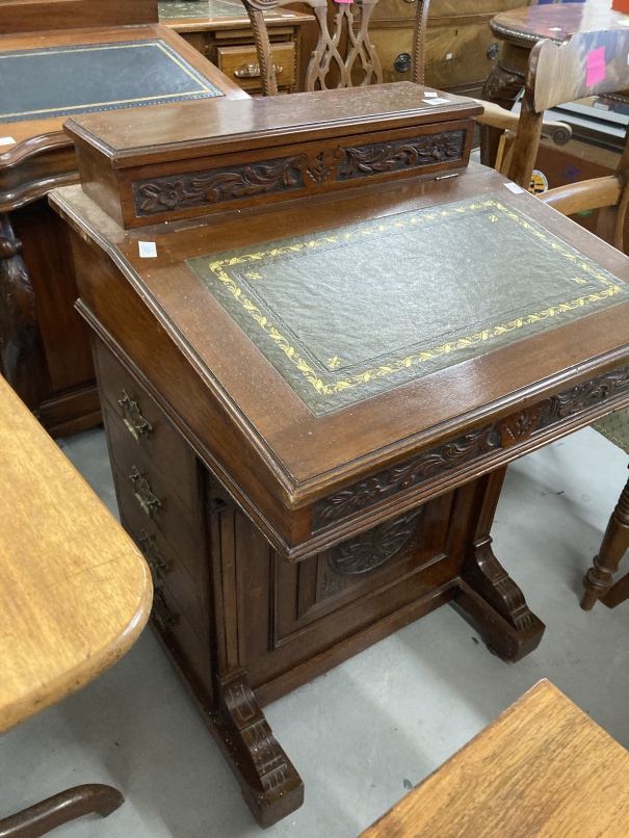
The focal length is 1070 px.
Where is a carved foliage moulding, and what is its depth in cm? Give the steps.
Location: (292, 173)
Edge pixels: (136, 201), (464, 145)
Span in the image = √((464 - 136)² + (201 - 145)²) = 333 px
True span ≈ 40.5 cm
Depth = focal length · true span / span in the image = 1070 · 40.5 / 333 = 130.1 cm
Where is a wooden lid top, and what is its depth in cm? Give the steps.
Location: (258, 123)
Edge pixels: (71, 135), (473, 101)
Span in the image = √((473 - 71)² + (135 - 101)²) = 403 px
True span ≈ 49.1 cm
Depth = focal length · true span / span in the image = 1070 · 49.1 / 403 = 130.4 cm
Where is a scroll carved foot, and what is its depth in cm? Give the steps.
Location: (256, 753)
Edge pixels: (225, 678), (281, 817)
Span in the image = √((281 - 225)² + (817 - 678)²) = 150 px
True span ≈ 20.0 cm
Depth = focal length · true span / span in the image = 1070 · 20.0 / 150 = 142.7 cm
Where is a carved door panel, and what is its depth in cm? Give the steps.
Location: (343, 588)
Edge pixels: (245, 643), (455, 526)
Span in the image = √((455 - 245)² + (643 - 526)²) = 240 px
True span ≈ 34.3 cm
Depth = focal length · true span / span in the image = 1070 · 34.3 / 240 = 152.9 cm
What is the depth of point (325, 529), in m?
1.068
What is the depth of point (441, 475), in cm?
113.0
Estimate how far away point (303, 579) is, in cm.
144.5
